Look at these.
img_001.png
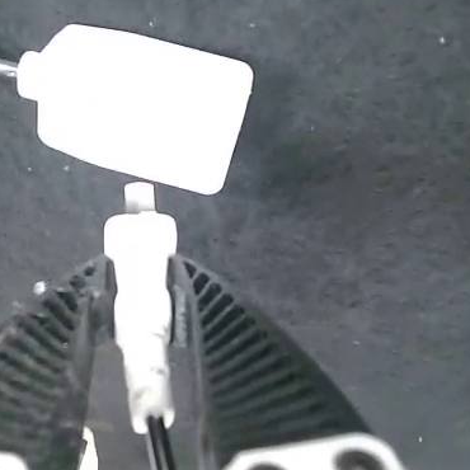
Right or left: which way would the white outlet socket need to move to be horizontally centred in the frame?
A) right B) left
A)
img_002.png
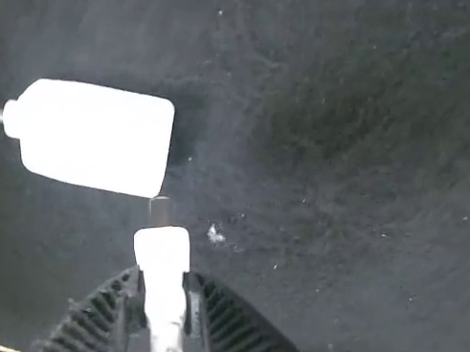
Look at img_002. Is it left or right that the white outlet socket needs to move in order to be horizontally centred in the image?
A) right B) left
A)
